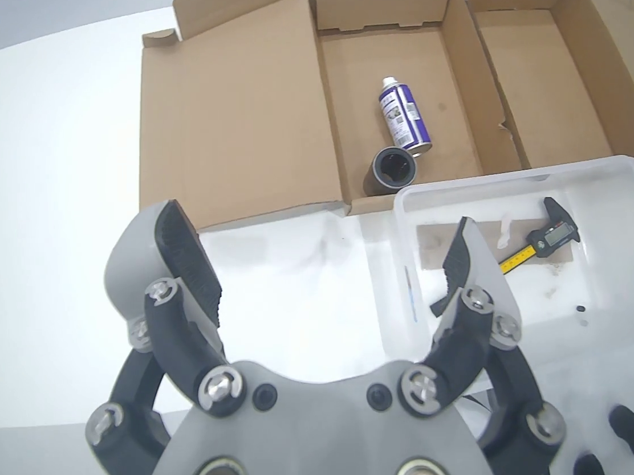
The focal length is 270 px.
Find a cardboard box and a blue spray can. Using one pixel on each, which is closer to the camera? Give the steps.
Cardboard box: pixel (592, 78), depth ≈ 40.1 cm
Blue spray can: pixel (399, 107), depth ≈ 35.3 cm
Depths: 35.3 < 40.1
Closer: blue spray can
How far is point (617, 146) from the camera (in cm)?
38.0
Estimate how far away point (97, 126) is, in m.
0.39
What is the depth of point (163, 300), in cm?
8.1
